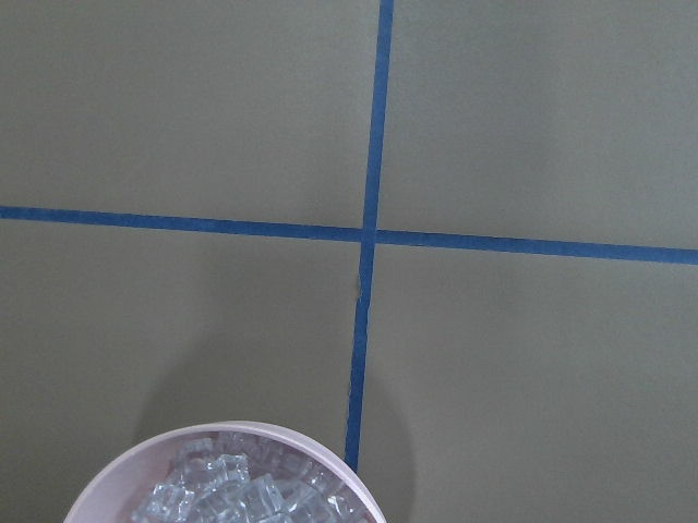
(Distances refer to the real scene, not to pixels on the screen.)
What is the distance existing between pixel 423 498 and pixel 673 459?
0.17 metres

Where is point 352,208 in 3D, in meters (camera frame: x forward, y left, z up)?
(0.371, -0.002, 0.038)

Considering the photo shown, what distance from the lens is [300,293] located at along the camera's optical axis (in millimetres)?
371

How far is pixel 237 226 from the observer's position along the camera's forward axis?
1.240 feet

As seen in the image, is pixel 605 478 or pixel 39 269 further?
pixel 39 269

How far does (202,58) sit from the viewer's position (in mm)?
387

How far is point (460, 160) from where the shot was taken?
0.36 metres

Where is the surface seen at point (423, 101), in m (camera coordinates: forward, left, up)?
(0.370, -0.054, 0.116)

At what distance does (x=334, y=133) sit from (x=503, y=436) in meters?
0.25

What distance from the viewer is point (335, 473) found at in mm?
265

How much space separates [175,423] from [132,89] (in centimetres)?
25.7

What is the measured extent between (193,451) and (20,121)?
29.3 cm

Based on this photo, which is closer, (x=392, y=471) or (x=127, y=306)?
(x=392, y=471)

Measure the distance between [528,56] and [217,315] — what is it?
0.30 m

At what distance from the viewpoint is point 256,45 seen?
384 millimetres

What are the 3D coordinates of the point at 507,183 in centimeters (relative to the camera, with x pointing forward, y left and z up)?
(36.2, -11.3, 5.5)

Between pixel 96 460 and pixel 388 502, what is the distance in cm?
22.0

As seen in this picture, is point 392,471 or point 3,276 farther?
point 3,276

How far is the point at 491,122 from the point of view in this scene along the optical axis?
36.5 centimetres

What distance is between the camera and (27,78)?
1.312 ft

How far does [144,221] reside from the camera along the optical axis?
384mm
